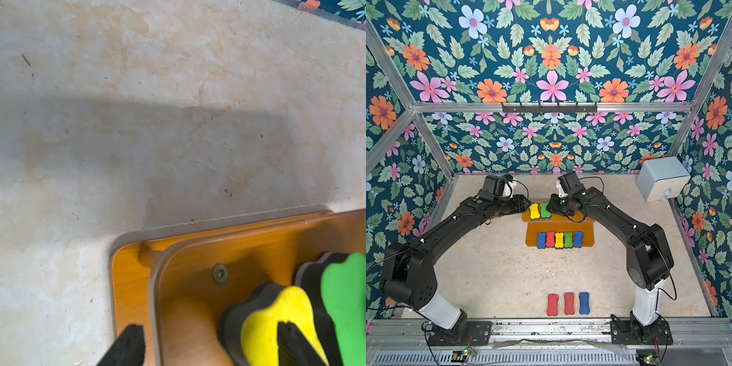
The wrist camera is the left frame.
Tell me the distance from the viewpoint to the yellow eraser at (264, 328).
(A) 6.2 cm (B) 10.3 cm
(B)
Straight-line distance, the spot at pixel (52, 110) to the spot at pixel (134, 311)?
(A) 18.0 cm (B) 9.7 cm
(A)
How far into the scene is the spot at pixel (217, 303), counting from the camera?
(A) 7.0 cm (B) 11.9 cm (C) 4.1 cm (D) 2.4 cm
(B)
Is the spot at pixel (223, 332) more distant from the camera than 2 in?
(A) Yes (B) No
(A)
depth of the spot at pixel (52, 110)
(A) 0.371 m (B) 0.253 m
(B)
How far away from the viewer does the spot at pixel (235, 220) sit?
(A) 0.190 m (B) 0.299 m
(B)
